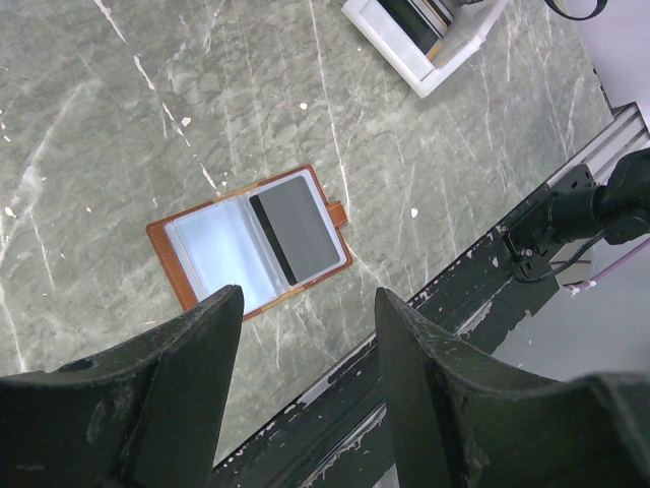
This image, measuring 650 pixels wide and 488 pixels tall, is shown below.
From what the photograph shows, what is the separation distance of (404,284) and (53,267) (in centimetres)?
31.0

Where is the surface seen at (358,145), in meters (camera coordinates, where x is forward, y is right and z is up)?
(0.405, 0.035, 0.102)

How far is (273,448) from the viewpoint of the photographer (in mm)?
342

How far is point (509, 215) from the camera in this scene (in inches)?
19.37

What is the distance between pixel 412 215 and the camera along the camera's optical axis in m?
0.428

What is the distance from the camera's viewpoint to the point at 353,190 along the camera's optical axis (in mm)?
399

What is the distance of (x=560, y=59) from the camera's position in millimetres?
565

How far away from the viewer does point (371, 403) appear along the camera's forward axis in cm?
38.6

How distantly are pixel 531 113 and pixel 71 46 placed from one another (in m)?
0.523

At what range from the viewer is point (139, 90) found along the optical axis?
320 millimetres

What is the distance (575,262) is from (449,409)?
0.550m

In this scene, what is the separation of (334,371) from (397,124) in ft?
0.868

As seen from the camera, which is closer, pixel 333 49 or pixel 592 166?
pixel 333 49

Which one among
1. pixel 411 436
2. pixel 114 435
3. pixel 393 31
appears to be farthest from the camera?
pixel 393 31

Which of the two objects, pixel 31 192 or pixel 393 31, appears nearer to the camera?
pixel 31 192

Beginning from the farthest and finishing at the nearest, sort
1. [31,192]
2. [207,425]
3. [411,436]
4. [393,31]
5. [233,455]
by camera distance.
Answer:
[393,31] > [233,455] > [31,192] > [207,425] > [411,436]

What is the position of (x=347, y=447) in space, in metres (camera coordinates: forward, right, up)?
(0.368, 0.022, -0.187)

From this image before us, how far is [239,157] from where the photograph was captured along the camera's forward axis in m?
0.351

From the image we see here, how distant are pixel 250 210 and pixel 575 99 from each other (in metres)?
0.521

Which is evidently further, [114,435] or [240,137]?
[240,137]

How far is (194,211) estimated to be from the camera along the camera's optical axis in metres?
0.323

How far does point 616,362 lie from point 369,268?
434 mm

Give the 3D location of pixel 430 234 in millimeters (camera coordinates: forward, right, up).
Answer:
(436, 116, 13)
